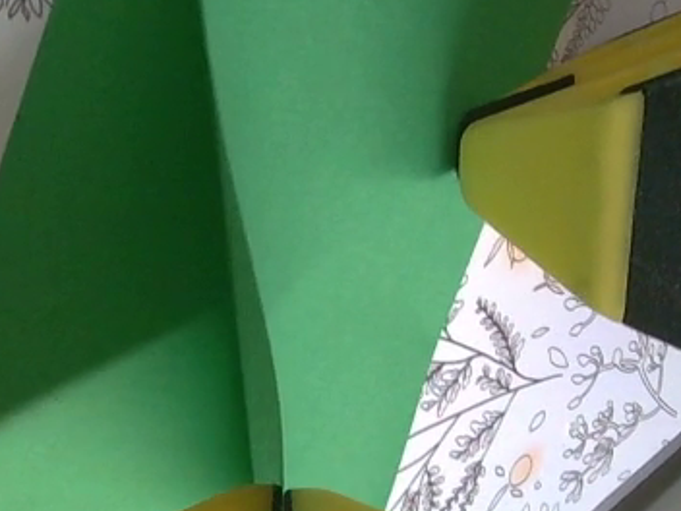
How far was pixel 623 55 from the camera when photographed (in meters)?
0.141

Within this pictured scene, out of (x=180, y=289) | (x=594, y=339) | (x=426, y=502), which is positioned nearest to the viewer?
(x=180, y=289)

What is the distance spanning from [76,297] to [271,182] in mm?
35

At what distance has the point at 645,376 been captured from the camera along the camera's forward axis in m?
0.232

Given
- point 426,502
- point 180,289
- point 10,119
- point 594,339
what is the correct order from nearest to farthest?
point 10,119, point 180,289, point 426,502, point 594,339

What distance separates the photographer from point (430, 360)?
0.529 feet

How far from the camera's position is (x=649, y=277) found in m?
0.118

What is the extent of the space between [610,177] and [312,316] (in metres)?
0.054

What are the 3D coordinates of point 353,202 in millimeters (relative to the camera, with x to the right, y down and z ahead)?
(2, -9, 132)

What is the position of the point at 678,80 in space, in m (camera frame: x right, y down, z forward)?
(0.046, -0.024, 0.107)

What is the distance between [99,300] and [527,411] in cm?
12.4

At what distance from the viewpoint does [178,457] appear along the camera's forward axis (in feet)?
0.409

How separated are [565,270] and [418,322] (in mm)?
37

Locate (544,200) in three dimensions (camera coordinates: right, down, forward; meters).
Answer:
(0.033, -0.009, 0.127)

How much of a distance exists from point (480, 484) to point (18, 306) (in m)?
0.129

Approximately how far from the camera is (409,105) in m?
0.135

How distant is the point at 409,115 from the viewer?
0.135m

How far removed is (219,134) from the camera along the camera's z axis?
4.43 inches

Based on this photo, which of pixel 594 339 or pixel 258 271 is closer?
pixel 258 271

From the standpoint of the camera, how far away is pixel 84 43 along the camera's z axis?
96mm

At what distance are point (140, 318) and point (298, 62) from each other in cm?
4.7

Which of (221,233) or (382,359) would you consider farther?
(382,359)

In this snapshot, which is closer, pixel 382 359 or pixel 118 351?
pixel 118 351
